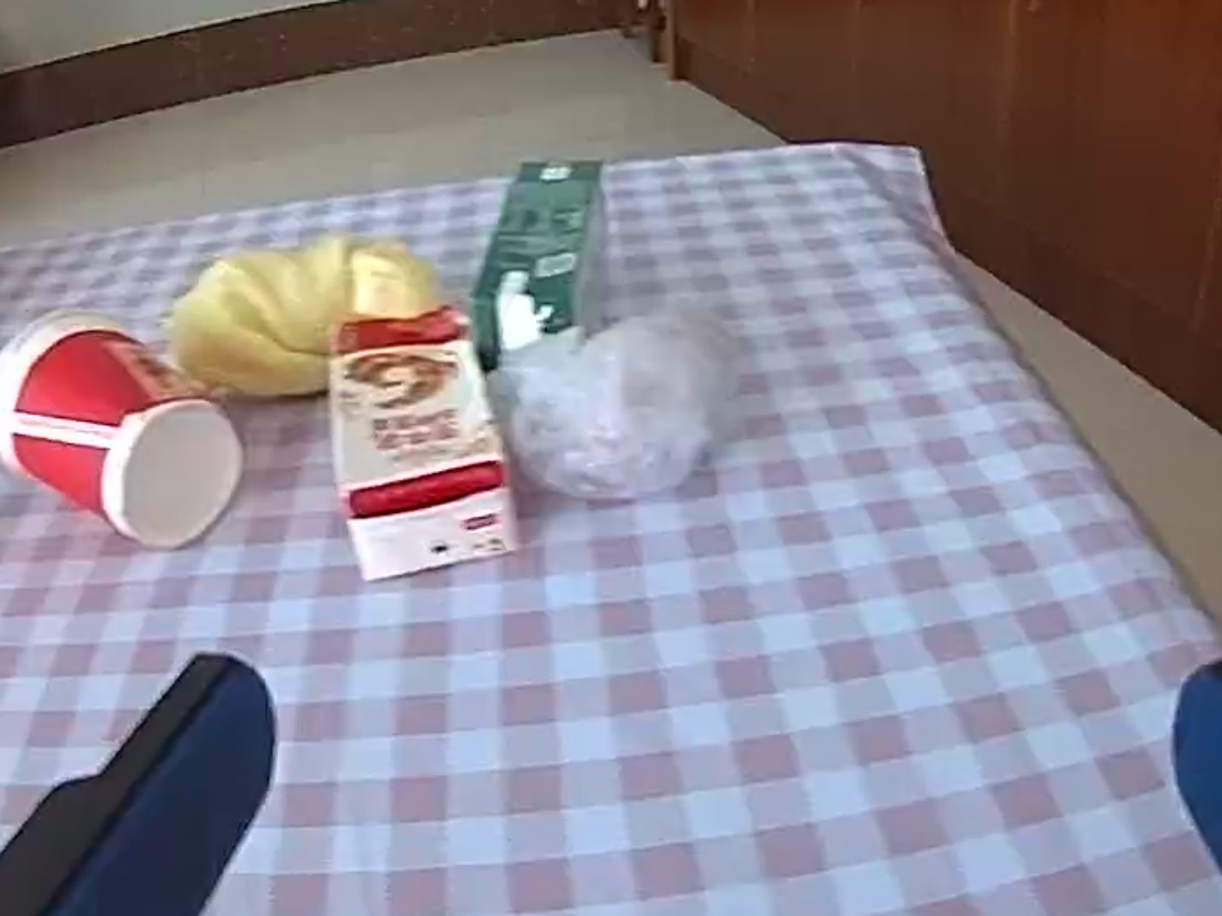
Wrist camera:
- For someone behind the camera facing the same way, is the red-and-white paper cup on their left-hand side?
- yes
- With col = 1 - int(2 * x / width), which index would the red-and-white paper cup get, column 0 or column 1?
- column 1
